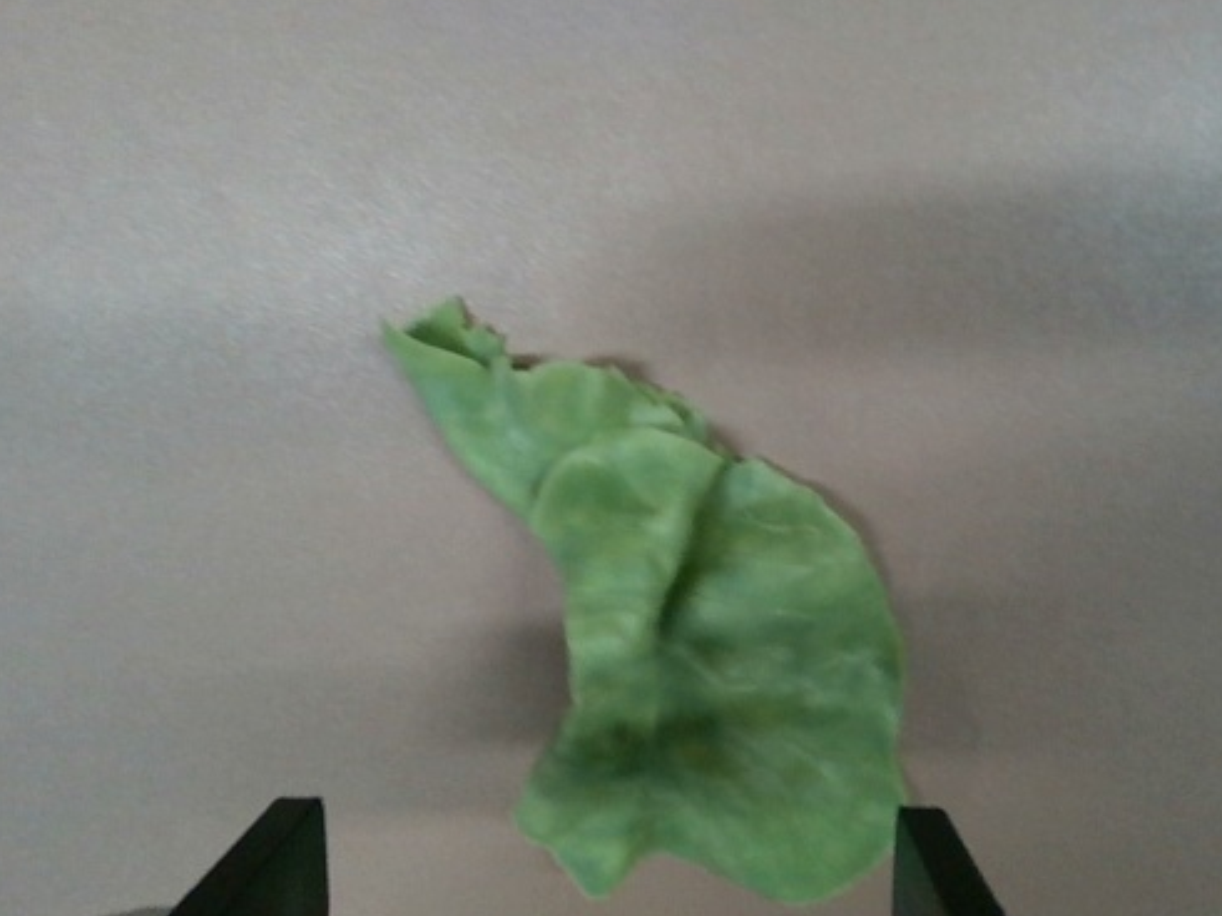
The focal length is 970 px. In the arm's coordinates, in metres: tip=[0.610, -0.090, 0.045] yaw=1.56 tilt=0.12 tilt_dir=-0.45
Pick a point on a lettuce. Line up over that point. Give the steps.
Lettuce: at (703, 655)
Going straight down, the gripper lands at: (627, 772)
Offset right in the picture ≈ 0.015 m
Offset up in the picture ≈ 0.021 m
Picture right, in the arm's axes = (cos(yaw), sin(yaw)) = (cos(1.56), sin(1.56)) = (0.011, 1.000)
Picture up, in the arm's axes = (-sin(yaw), cos(yaw)) = (-1.000, 0.011)
Move = offset right · picture right + offset up · picture up = 0.015 · (0.011, 1.000) + 0.021 · (-1.000, 0.011) = (-0.021, 0.015) m
Target = tip + move = (0.610, -0.090) + (-0.021, 0.015) = (0.589, -0.075) m
Length of the move = √((-0.021)² + 0.015²) = 0.026 m
Lined up before the move (within 0.02 m)? 0.026 ≥ 0.02, so no
